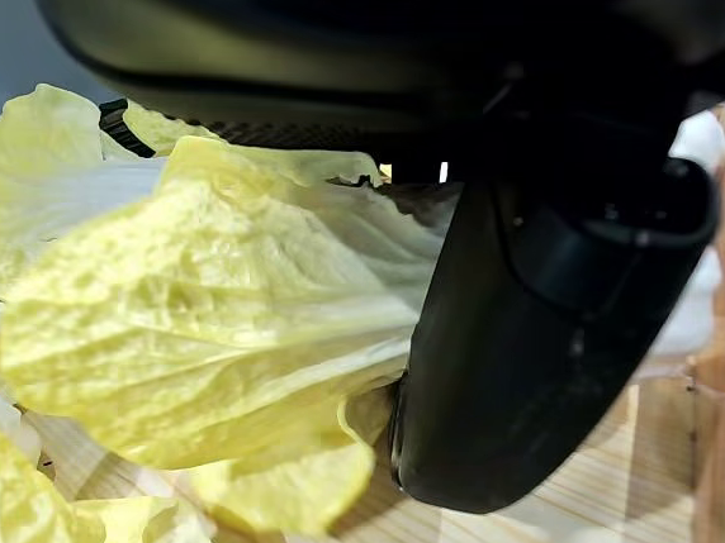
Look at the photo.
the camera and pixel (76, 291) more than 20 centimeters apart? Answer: No
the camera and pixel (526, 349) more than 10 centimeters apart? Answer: No
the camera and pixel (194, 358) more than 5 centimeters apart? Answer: Yes
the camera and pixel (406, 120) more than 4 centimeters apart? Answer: Yes
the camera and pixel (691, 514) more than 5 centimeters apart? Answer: Yes
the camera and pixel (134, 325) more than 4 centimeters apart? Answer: Yes
